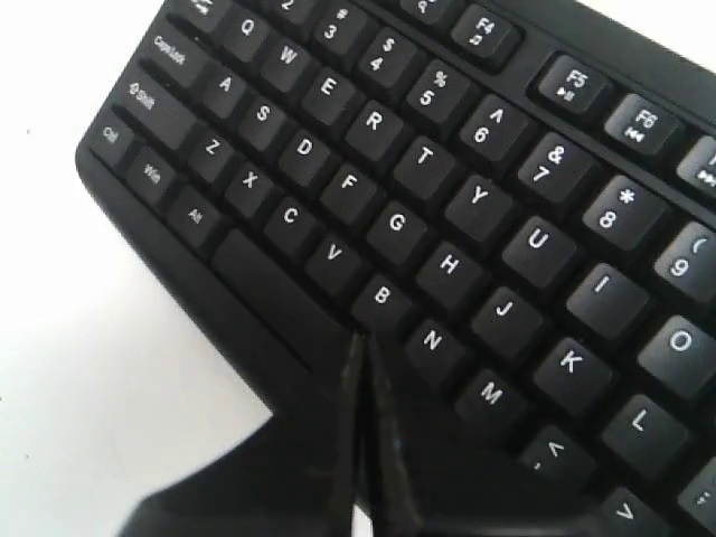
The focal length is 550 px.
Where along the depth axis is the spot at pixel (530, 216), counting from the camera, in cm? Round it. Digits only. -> 14
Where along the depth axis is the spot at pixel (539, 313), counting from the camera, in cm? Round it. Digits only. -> 14
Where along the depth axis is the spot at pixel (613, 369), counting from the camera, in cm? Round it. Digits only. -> 13
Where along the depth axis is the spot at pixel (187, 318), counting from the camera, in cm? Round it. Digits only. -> 20
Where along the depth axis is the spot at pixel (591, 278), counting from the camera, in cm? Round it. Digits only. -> 13
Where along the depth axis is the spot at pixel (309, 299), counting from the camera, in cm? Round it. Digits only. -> 16
